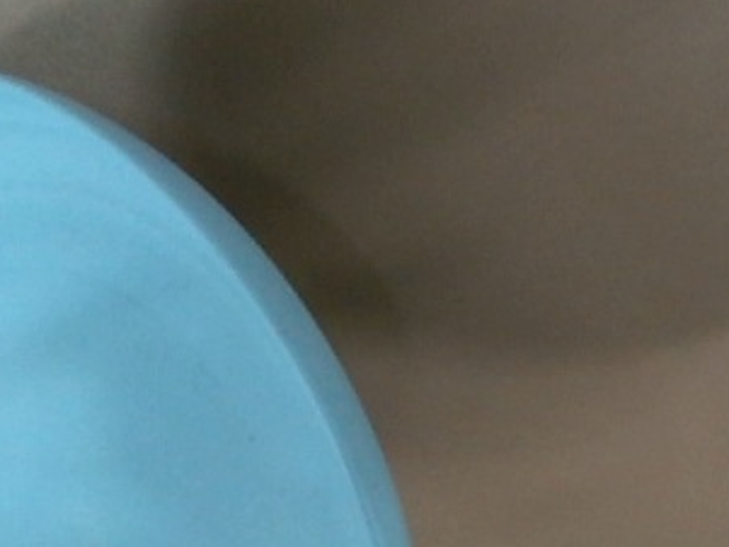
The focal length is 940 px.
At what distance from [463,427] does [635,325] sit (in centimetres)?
6.6

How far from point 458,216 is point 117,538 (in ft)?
0.410

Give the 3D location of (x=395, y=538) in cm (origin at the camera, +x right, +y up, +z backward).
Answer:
(0.5, -3.9, -13.8)

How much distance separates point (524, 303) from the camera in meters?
0.275

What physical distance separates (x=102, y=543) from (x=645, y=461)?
16.9 cm

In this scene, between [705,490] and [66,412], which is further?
[705,490]

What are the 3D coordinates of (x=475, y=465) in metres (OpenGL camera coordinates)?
(0.037, -0.063, -0.305)

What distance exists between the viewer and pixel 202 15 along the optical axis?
26.1cm

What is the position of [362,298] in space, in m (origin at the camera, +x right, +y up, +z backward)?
(0.000, -0.008, -0.287)

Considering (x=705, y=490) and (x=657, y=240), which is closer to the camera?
(x=657, y=240)

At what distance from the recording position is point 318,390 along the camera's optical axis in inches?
5.33

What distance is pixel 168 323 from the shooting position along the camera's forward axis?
0.179 m

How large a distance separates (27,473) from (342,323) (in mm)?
111

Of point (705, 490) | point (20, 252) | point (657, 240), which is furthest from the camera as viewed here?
point (705, 490)

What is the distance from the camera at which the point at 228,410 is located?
180 mm

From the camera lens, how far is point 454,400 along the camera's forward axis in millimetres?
296

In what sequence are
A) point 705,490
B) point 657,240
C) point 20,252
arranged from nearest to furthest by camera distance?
1. point 20,252
2. point 657,240
3. point 705,490

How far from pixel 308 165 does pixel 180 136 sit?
0.037 m

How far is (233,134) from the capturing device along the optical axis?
0.896 ft

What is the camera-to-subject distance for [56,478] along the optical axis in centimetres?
20.3

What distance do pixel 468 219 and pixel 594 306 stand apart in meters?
0.046

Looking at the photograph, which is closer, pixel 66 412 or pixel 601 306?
pixel 66 412

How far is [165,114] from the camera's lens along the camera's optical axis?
0.275 m
